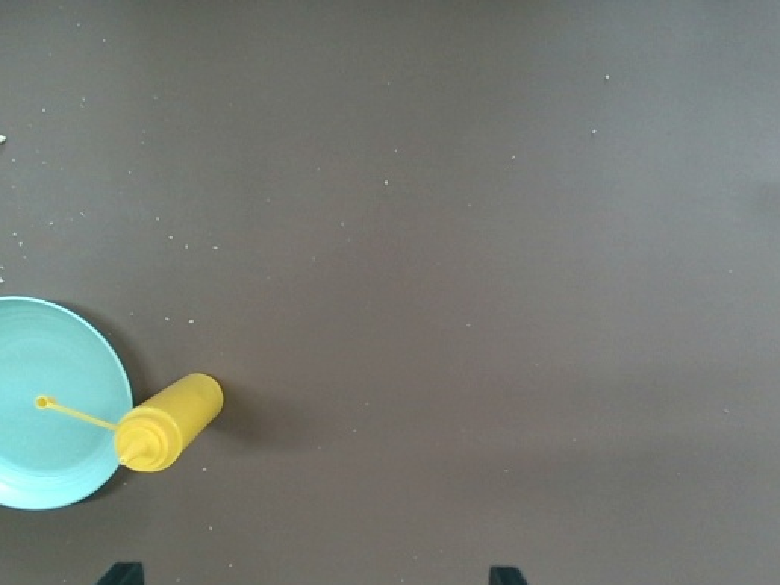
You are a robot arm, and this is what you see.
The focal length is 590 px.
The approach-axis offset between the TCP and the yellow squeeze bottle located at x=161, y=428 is 0.246m.
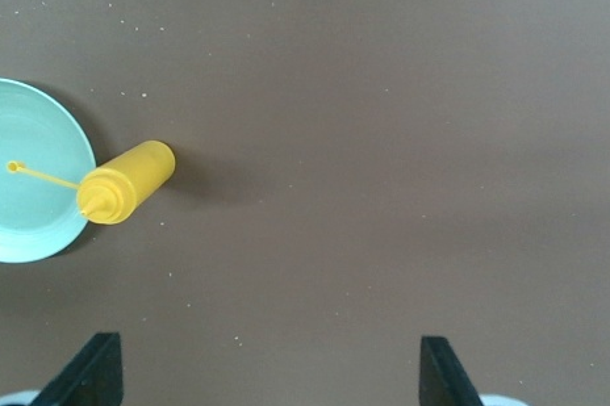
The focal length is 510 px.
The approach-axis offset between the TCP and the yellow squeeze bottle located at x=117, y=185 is 0.246m.
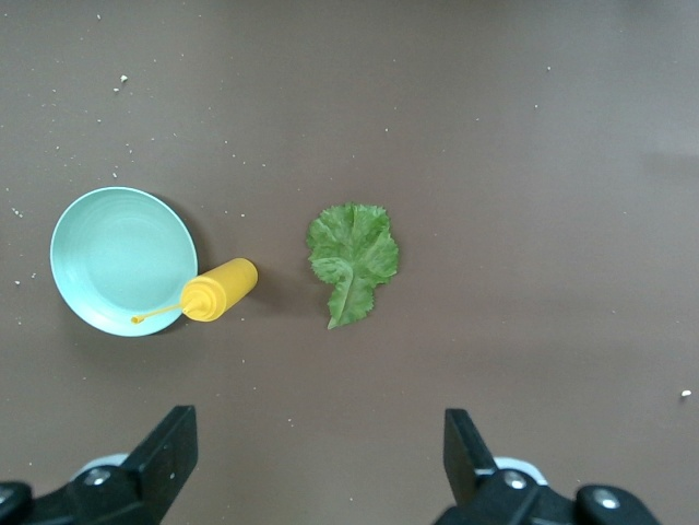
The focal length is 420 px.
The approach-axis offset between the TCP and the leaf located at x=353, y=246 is 0.392m.
